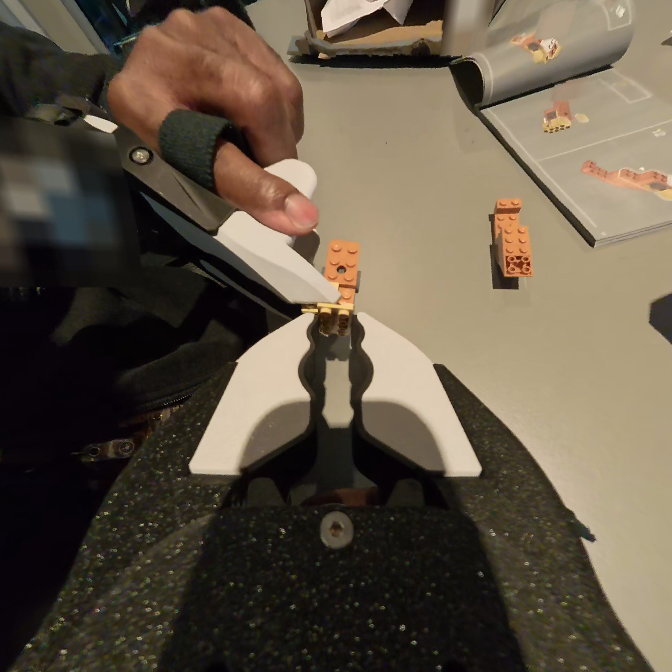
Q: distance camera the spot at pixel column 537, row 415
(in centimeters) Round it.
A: approximately 16 centimeters
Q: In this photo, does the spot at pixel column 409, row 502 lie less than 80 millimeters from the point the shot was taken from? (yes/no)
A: yes
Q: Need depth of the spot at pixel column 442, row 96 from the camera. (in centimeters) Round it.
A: approximately 31 centimeters
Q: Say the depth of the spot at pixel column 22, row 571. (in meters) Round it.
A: approximately 0.14 meters
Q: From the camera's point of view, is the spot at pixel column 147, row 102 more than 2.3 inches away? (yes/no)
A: yes
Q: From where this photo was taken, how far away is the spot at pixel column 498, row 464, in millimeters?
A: approximately 65 millimeters
